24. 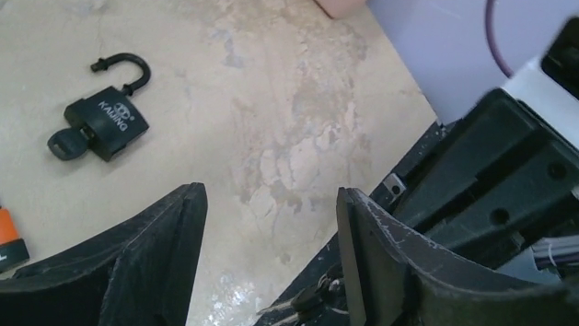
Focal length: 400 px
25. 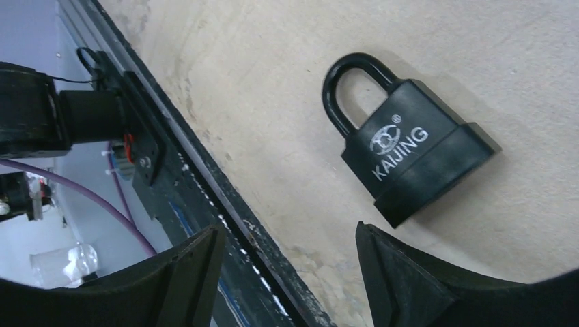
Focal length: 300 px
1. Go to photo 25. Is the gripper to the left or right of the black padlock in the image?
left
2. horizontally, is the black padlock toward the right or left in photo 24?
left
